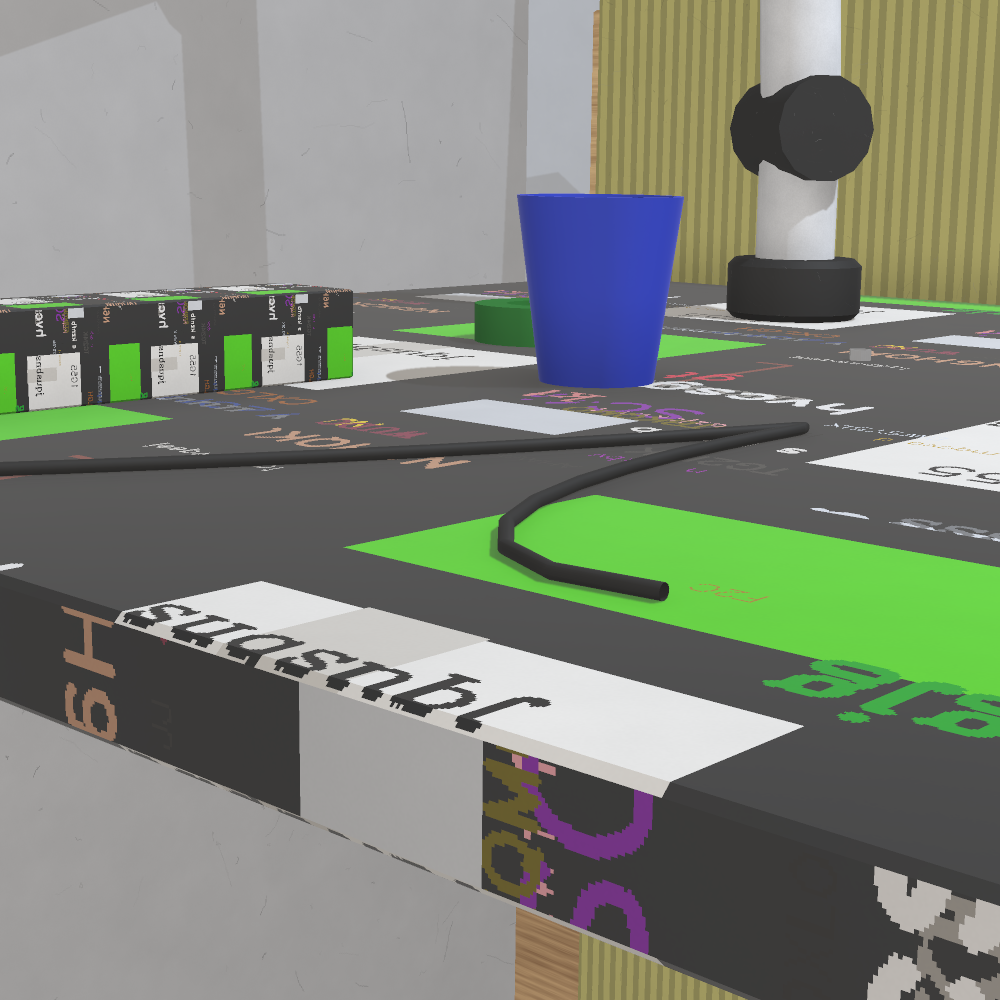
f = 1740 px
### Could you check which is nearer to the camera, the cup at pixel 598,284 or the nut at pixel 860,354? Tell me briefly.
I'd say the cup.

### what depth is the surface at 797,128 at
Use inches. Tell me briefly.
38.4 inches or so.

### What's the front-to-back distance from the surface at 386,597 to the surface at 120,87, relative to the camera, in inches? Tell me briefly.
29.5 inches more distance.

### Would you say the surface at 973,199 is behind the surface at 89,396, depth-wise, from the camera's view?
Yes.

